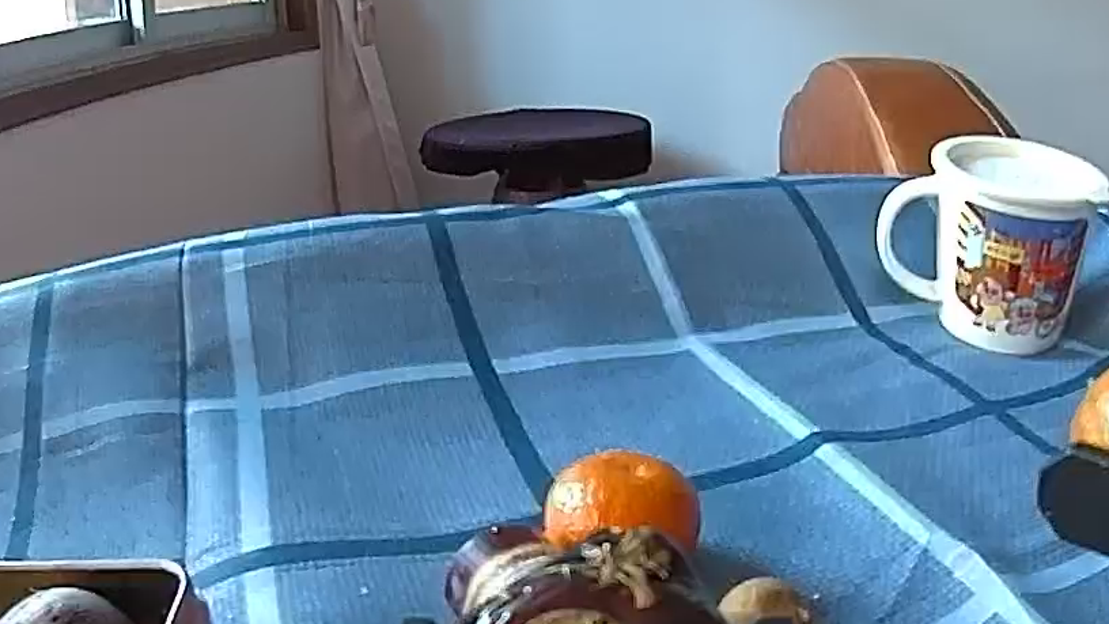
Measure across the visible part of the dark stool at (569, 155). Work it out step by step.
Physical size ≈ 57.7 cm
Opposite edges: (420, 155), (651, 155)
Size in the image = 651 - 420 = 231 px
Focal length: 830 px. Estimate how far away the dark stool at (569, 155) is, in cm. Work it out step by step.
Distance = focal length · physical size / size in the image = 830 · 57.7 / 231 = 207.3 cm
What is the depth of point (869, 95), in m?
1.285
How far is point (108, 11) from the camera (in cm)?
138.2
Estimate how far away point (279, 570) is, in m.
0.245
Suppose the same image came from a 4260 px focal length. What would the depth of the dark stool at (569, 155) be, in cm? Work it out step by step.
Distance = focal length · physical size / size in the image = 4260 · 57.7 / 231 = 1064.1 cm
